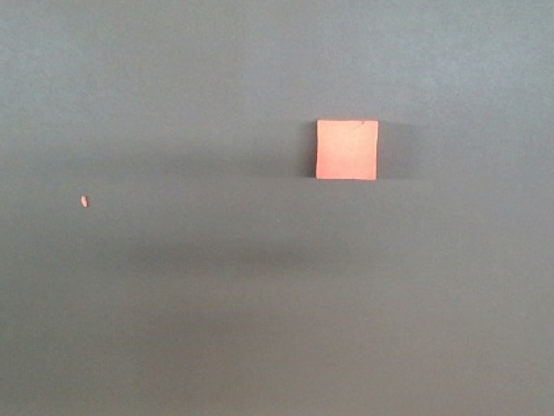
[request] In this picture, how far from the camera is the surface at x=530, y=390? Round it.
[reply] Roughly 0.60 m.
[request] Tell me the distance from the camera to the surface at x=91, y=378. Round it.
[reply] The camera is 0.70 m from the surface at x=91, y=378.
[request] Compare the depth of the surface at x=420, y=63 and the surface at x=74, y=365; which is closer to the camera?
[reply] The surface at x=420, y=63, it seems.
[request] Along the viewing direction, how far away is the surface at x=57, y=137? Round it.
[reply] I'd say 0.63 m.
[request] What depth does the camera see the surface at x=216, y=278 at? Round it.
[reply] Depth: 0.64 m.
[request] How far away does the surface at x=357, y=336 sit from the point where this was shot? Round it.
[reply] 0.63 m, roughly.
[request] Please give distance of the surface at x=420, y=63 from the surface at x=357, y=336. Round it.
[reply] Roughly 0.33 m.
